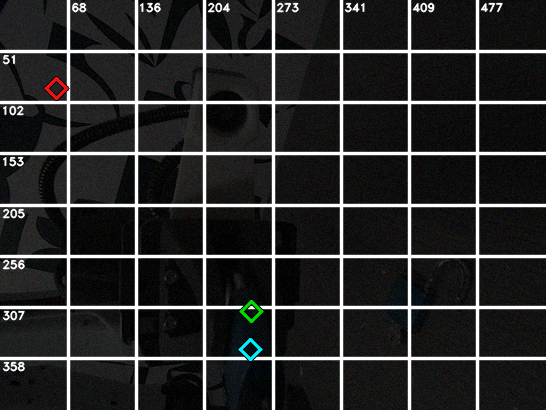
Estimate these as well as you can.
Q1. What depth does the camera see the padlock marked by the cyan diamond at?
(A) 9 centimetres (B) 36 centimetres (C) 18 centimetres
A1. A

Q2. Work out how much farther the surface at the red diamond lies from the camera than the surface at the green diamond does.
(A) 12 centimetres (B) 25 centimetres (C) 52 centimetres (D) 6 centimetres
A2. C

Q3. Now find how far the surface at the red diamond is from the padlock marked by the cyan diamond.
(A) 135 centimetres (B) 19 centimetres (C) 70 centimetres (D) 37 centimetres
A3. C

